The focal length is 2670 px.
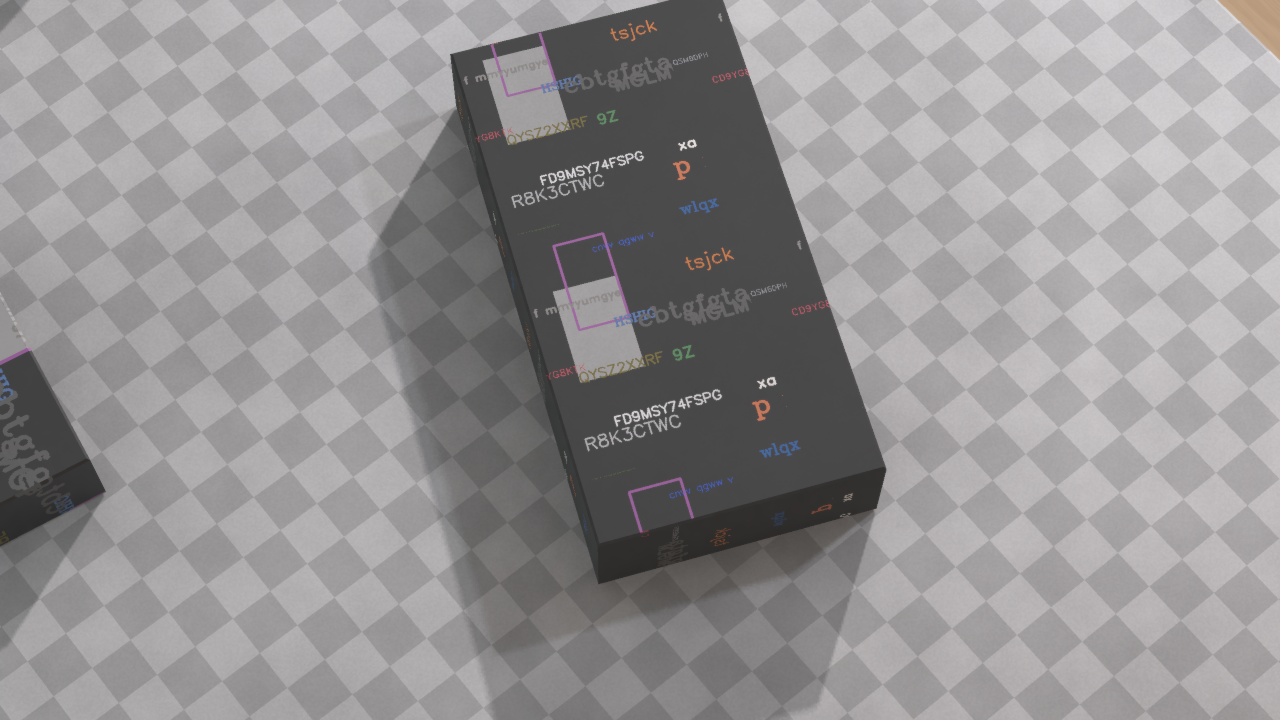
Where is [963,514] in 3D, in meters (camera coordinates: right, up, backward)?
(0.100, -0.048, -0.827)

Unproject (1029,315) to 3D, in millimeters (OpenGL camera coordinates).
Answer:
(125, 14, -854)

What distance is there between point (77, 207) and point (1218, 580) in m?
0.38

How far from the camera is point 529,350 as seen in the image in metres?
0.84

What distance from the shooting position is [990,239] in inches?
34.03

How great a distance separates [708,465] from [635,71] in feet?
0.45

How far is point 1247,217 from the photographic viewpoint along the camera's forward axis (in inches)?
34.19

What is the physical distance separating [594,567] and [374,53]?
0.647 ft

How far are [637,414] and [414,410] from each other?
8.0 cm

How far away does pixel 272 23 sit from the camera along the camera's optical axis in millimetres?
894

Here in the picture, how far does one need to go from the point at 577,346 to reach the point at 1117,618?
0.18 meters

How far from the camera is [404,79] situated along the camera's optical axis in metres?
0.89

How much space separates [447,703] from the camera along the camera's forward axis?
0.80m

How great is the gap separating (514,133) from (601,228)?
0.141ft

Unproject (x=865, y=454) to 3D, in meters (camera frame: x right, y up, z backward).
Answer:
(0.067, -0.028, -0.796)

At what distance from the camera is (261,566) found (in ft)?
2.68

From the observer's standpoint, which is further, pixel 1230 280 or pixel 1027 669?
pixel 1230 280

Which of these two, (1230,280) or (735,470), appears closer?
(735,470)

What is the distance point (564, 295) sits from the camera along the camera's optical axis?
816 millimetres

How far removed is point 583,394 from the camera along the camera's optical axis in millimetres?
803
